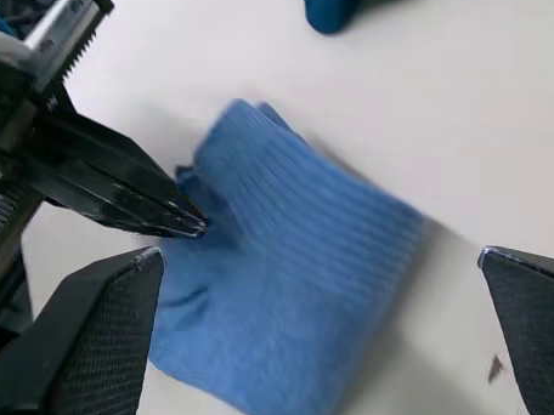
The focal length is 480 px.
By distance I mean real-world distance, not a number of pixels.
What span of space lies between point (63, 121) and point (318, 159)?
9.1cm

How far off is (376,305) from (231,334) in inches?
2.03

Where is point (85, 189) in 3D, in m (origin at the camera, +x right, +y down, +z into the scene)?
(-0.064, -0.006, 0.158)

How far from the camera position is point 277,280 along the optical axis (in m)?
0.161

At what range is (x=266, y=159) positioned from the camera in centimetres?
17.7

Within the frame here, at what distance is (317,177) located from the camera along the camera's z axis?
0.536 feet

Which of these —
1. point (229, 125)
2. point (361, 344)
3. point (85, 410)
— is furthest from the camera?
point (229, 125)

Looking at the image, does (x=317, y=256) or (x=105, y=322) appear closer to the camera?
(x=105, y=322)

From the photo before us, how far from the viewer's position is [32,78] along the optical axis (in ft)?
0.542

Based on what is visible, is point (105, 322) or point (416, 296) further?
point (416, 296)

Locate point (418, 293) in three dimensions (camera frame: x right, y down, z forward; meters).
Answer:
(0.044, 0.027, 0.146)

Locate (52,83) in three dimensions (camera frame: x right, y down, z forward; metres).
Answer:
(-0.079, -0.044, 0.168)

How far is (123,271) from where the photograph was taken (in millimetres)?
82

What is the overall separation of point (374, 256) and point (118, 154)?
0.302ft

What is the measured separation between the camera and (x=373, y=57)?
0.682 ft

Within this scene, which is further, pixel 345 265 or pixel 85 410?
pixel 345 265

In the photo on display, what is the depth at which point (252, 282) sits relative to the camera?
6.58 inches

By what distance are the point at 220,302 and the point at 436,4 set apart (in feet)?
0.505

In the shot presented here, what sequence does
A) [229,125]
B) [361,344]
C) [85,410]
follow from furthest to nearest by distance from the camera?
[229,125] > [361,344] > [85,410]

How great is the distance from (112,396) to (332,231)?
0.310 feet

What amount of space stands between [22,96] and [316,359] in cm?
13.1

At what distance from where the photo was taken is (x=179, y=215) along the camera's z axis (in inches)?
6.04

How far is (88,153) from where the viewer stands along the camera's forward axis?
0.163m
